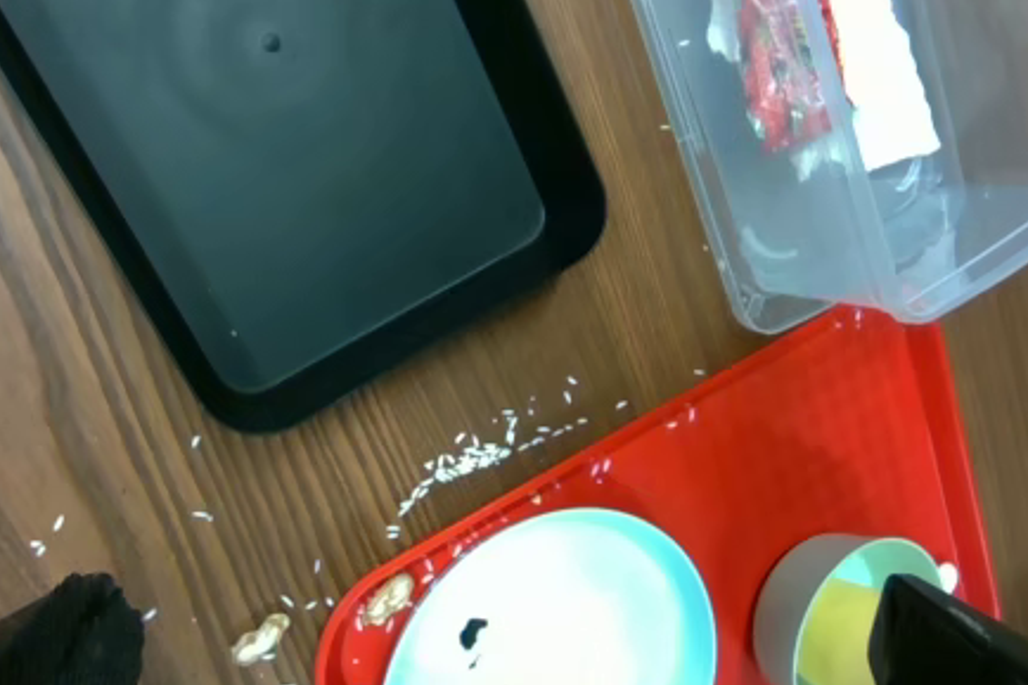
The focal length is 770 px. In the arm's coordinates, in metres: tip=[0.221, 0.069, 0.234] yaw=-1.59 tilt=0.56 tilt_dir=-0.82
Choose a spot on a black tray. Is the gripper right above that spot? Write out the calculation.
Black tray: pixel (264, 373)
Going straight down, the gripper lands at: (258, 380)
Error right in the image ≈ 0.003 m
Error up in the image ≈ 0.003 m
Image right, in the arm's axes = (cos(yaw), sin(yaw)) = (cos(-1.59), sin(-1.59)) = (-0.019, -1.000)
Image up, in the arm's axes = (-sin(yaw), cos(yaw)) = (1.000, -0.019)
Move = error right · image right + error up · image up = 0.003 · (-0.019, -1.000) + 0.003 · (1.000, -0.019) = (0.003, -0.003) m
Target = tip + move = (0.221, 0.069) + (0.003, -0.003) = (0.224, 0.066) m
Length of the move = √(0.003² + (-0.003)²) = 0.004 m
Lined up (within 0.02 m)? 0.004 < 0.02, so yes
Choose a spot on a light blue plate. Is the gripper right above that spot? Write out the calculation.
Light blue plate: pixel (590, 657)
Going straight down, the gripper lands at: (258, 380)
Error right in the image ≈ 0.160 m
Error up in the image ≈ -0.149 m
Image right, in the arm's axes = (cos(yaw), sin(yaw)) = (cos(-1.59), sin(-1.59)) = (-0.019, -1.000)
Image up, in the arm's axes = (-sin(yaw), cos(yaw)) = (1.000, -0.019)
Move = error right · image right + error up · image up = 0.160 · (-0.019, -1.000) + (-0.149) · (1.000, -0.019) = (-0.152, -0.157) m
Target = tip + move = (0.221, 0.069) + (-0.152, -0.157) = (0.069, -0.088) m
Length of the move = √((-0.152)² + (-0.157)²) = 0.219 m
Lined up (within 0.02 m)? 0.219 ≥ 0.02, so no
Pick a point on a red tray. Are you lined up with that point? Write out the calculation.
Red tray: pixel (806, 446)
Going straight down, the gripper lands at: (258, 380)
Error right in the image ≈ 0.307 m
Error up in the image ≈ -0.053 m
Image right, in the arm's axes = (cos(yaw), sin(yaw)) = (cos(-1.59), sin(-1.59)) = (-0.019, -1.000)
Image up, in the arm's axes = (-sin(yaw), cos(yaw)) = (1.000, -0.019)
Move = error right · image right + error up · image up = 0.307 · (-0.019, -1.000) + (-0.053) · (1.000, -0.019) = (-0.059, -0.306) m
Target = tip + move = (0.221, 0.069) + (-0.059, -0.306) = (0.162, -0.237) m
Length of the move = √((-0.059)² + (-0.306)²) = 0.312 m
Lined up (within 0.02 m)? 0.312 ≥ 0.02, so no
